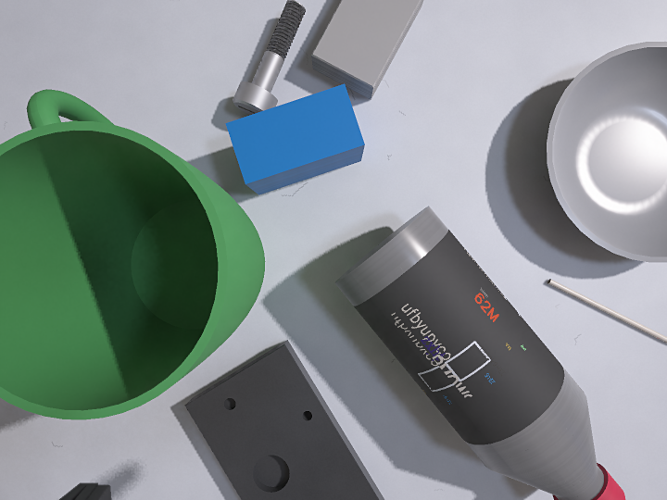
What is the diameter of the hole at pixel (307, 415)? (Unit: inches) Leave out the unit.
0.2

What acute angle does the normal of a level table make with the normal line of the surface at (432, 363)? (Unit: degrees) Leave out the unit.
38

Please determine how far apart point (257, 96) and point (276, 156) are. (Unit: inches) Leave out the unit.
1.6

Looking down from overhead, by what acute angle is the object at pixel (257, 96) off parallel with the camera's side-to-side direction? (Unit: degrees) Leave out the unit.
67

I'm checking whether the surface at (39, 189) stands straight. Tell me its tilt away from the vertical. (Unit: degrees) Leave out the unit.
1

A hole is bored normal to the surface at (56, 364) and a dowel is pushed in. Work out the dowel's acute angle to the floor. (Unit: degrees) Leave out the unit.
1

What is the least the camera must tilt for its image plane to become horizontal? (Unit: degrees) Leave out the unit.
1

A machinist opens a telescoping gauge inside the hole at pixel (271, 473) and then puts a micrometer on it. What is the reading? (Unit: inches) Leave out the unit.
0.8

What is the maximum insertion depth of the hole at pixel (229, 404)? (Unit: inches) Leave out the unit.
0.2

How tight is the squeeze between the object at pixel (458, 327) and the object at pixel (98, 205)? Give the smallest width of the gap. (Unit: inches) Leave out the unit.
1.4

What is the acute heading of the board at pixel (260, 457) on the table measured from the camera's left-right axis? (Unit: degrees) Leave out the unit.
59

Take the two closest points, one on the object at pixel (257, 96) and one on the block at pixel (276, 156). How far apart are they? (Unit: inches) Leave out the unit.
0.2

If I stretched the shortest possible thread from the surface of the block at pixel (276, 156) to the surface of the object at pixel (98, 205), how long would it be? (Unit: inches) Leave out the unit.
0.4

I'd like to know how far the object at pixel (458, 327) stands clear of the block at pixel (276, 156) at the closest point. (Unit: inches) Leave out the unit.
1.7

